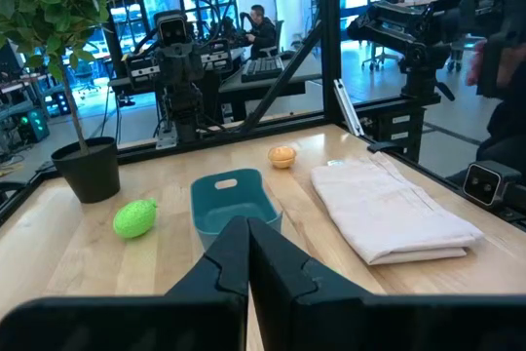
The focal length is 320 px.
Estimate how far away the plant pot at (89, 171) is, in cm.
56.9
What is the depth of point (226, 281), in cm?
6.4
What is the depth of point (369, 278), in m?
0.33
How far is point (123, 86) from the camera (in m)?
1.23
